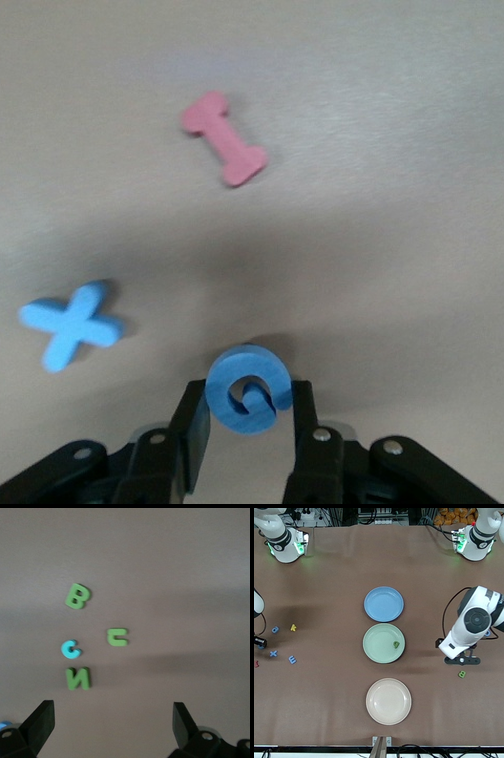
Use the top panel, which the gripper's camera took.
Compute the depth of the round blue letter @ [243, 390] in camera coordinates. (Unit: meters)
About 0.151 meters

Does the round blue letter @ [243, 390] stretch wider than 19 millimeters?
Yes

